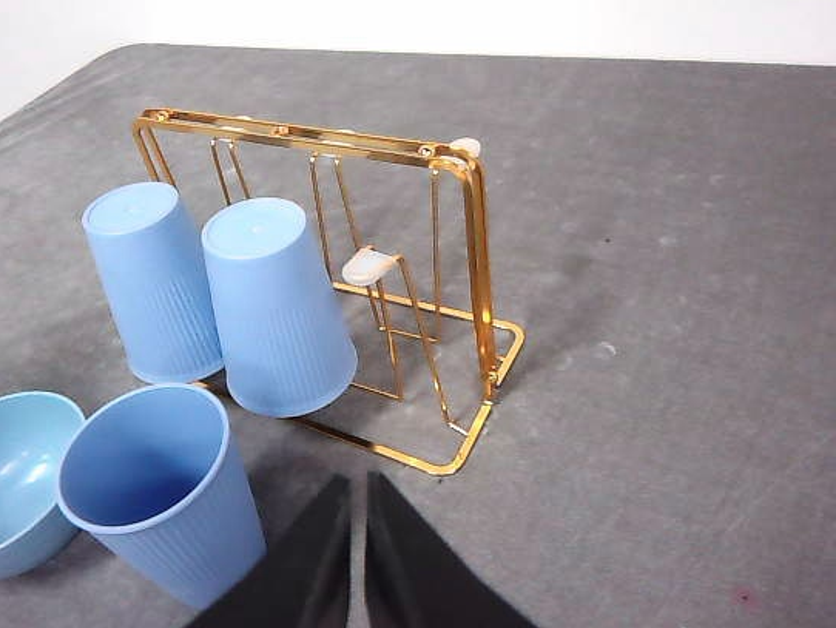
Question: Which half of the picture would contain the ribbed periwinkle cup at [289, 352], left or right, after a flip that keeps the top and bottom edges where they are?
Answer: right

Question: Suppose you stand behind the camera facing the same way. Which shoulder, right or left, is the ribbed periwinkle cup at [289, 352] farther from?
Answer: right

